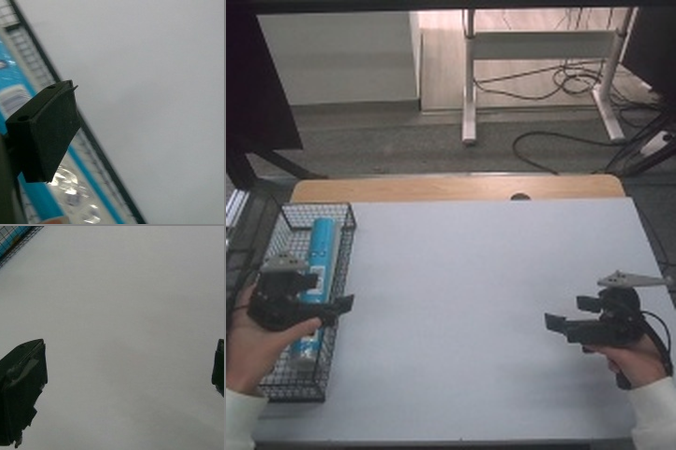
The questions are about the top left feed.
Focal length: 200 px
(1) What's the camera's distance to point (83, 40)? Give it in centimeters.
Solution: 29.7 cm
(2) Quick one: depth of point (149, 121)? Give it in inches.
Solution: 9.6 in
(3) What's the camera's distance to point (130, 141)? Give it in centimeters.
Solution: 23.4 cm
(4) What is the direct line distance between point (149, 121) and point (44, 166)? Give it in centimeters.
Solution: 17.9 cm
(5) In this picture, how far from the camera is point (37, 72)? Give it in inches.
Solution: 10.7 in
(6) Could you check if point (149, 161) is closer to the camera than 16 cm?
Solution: No
